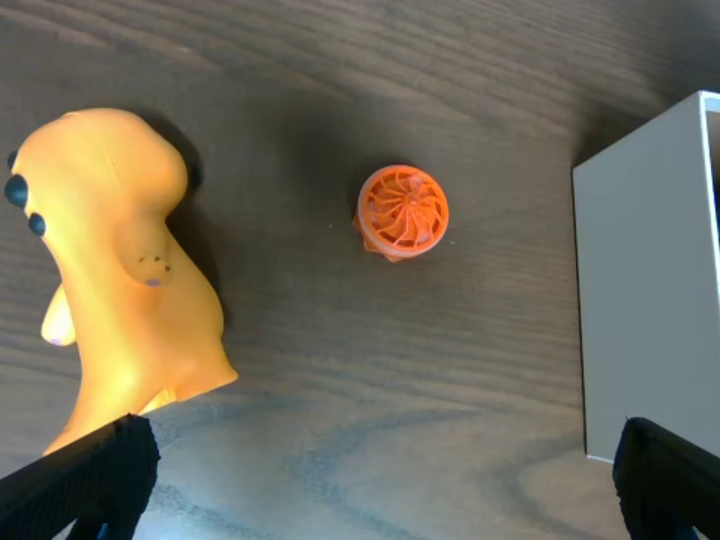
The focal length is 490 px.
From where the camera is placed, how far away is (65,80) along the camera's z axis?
0.267 m

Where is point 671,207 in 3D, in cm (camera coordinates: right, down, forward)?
(15.7, -3.2, 23.9)

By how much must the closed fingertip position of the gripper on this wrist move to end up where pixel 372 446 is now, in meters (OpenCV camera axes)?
(0.004, 0.062, 0.168)

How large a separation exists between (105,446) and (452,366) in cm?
22.0

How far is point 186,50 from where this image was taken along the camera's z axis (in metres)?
0.285

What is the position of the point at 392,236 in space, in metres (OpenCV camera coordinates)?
(0.018, -0.018, 0.264)

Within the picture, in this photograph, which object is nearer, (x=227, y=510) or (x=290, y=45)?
(x=227, y=510)

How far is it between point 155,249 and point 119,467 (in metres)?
0.120

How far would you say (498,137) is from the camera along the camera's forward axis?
1.048 feet

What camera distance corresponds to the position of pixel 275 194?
0.917ft

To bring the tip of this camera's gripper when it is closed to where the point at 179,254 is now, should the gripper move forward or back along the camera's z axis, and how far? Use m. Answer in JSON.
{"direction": "forward", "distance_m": 0.118}

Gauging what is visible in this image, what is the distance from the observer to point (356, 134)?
0.298m

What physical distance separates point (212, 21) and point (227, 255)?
143 millimetres

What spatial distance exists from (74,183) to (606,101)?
34.0 cm

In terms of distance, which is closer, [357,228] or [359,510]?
[359,510]

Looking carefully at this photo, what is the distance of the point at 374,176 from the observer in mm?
268

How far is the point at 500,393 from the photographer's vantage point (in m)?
0.285

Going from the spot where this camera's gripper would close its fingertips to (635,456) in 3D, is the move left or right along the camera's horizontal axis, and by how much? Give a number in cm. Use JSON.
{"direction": "right", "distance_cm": 4.7}

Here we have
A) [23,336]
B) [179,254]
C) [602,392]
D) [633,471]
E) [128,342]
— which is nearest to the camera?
[633,471]

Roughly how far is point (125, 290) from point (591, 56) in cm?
34.9

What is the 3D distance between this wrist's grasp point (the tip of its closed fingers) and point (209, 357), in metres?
0.126

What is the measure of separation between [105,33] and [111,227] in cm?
14.6

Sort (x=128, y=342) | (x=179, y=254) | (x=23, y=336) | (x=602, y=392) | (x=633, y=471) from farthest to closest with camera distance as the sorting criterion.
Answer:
(x=602, y=392) → (x=23, y=336) → (x=179, y=254) → (x=128, y=342) → (x=633, y=471)

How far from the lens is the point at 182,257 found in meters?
0.214

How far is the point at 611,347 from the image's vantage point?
0.276 metres

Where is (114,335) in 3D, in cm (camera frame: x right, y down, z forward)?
(-9.2, 2.5, 18.7)

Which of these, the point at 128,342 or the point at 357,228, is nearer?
the point at 128,342
